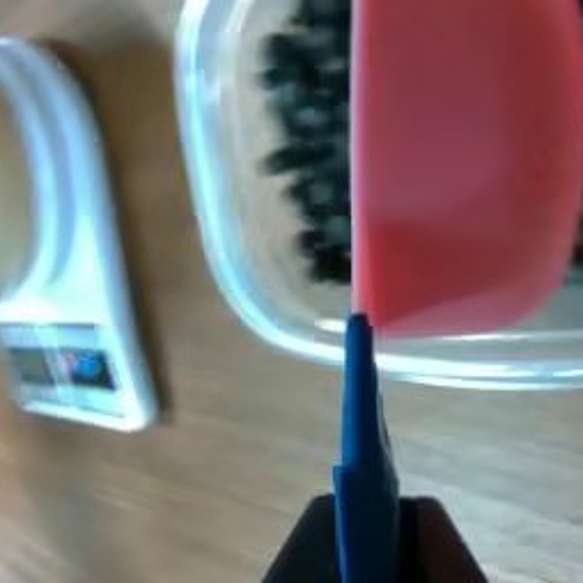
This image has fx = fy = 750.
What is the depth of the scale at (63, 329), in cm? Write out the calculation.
Actual size ~ 21.7 cm
Edge pixels: (3, 40), (86, 423)
Size in the image = sqrt((86 - 3)**2 + (423 - 40)**2) = 392 px
Distance from the camera = focal length * actual size / size in the image = 750 * 21.7 / 392 = 41.5 cm
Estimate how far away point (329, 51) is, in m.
0.211
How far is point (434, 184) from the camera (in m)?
0.116
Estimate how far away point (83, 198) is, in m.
0.377
